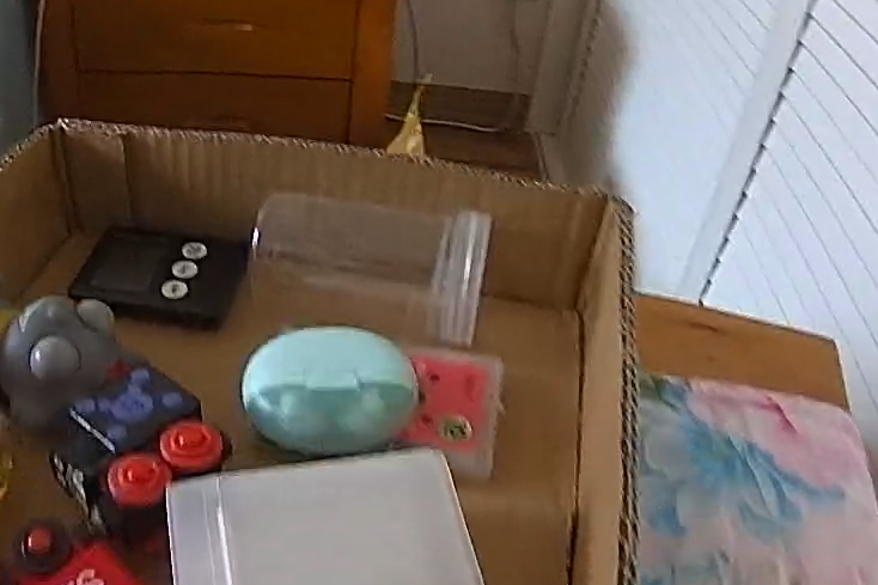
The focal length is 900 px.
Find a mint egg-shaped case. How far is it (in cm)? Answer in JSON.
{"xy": [328, 388], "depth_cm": 29.7}
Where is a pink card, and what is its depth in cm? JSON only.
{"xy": [465, 394], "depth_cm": 32.9}
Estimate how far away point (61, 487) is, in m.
0.274
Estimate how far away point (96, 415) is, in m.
0.274
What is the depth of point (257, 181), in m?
0.364
